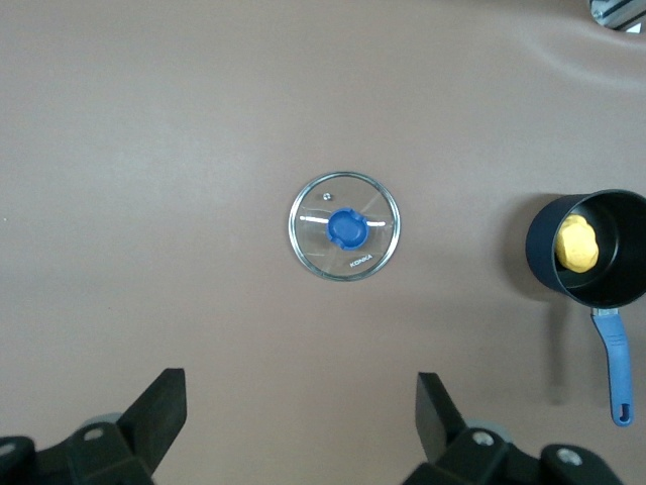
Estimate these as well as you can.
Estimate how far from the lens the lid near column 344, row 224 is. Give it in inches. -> About 21.7 in
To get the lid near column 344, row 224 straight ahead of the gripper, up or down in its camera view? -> Up
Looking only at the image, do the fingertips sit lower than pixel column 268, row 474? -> No
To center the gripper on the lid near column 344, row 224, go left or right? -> Right
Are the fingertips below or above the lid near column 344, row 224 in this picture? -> Below
